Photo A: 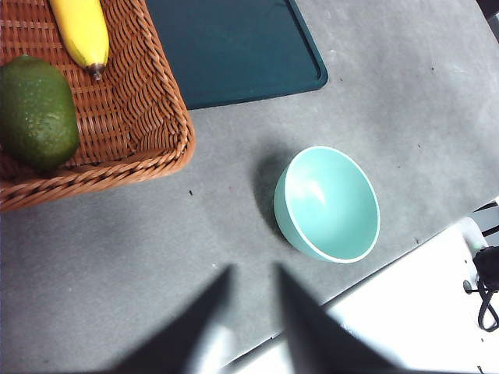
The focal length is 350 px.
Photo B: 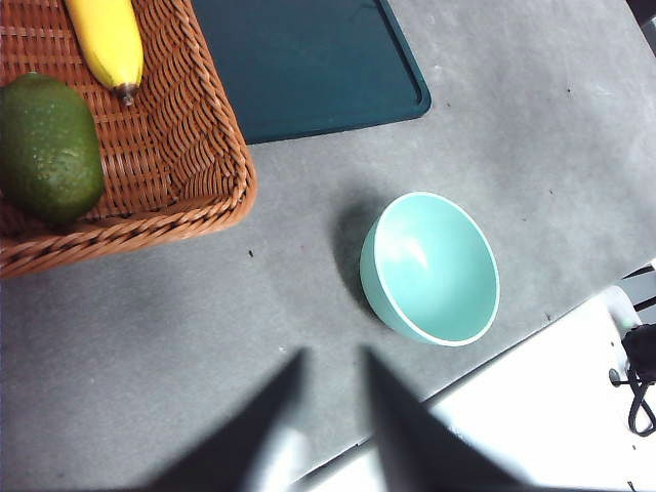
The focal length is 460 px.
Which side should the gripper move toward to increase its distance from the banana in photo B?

right

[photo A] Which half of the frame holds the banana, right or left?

left

